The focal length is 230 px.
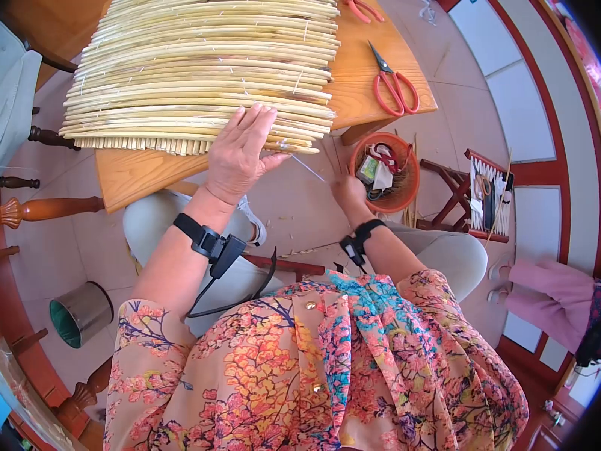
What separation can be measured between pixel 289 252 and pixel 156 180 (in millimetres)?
560

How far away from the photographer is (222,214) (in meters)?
0.301

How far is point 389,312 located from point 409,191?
654 millimetres

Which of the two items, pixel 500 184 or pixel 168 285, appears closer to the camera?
pixel 168 285

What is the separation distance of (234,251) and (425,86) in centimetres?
45.4

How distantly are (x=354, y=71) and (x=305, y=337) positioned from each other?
39.2 cm

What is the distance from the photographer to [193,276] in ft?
0.912

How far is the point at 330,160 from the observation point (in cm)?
78.0

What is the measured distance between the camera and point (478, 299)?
1028 mm

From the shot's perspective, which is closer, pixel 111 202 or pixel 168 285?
pixel 168 285

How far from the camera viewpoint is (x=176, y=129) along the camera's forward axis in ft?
0.925

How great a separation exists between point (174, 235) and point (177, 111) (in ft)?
0.598

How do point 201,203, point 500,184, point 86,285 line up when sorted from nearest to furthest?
point 201,203 → point 500,184 → point 86,285

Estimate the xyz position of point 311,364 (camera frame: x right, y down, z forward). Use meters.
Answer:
(0.012, 0.126, 0.182)

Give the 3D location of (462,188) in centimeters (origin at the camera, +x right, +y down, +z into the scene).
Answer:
(61.3, -13.5, 70.8)

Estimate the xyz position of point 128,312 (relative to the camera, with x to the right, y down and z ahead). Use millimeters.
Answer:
(-203, 106, 204)

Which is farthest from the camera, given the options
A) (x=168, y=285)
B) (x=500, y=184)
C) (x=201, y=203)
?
(x=500, y=184)

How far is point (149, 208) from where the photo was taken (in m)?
0.307

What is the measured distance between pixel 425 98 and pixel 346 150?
0.461m

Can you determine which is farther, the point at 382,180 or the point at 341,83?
the point at 382,180

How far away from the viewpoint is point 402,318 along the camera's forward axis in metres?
0.206

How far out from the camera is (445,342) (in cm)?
18.0

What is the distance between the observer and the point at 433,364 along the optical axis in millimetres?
159
